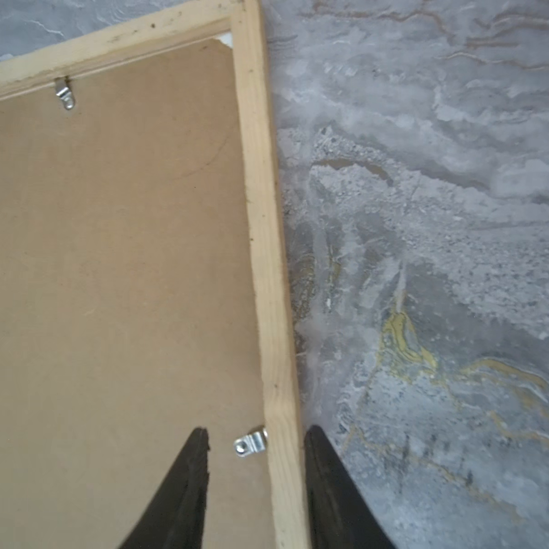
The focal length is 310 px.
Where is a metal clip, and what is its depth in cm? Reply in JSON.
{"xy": [61, 84], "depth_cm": 17.8}
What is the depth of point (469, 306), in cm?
13.8
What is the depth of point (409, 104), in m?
0.15
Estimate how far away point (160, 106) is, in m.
0.17
